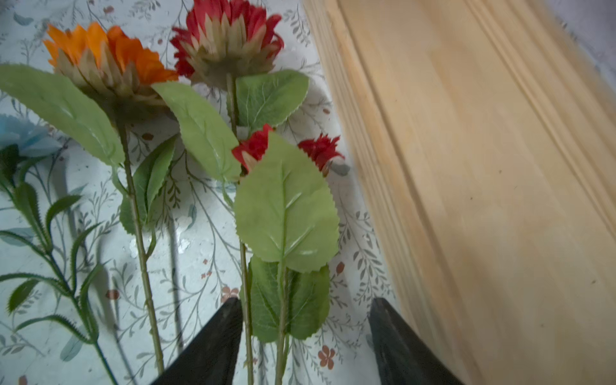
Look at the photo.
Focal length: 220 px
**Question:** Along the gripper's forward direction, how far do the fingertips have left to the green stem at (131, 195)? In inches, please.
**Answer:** 3.2 inches along the approach axis.

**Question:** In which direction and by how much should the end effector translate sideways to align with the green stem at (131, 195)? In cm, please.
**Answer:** I'd say 13.5 centimetres left.

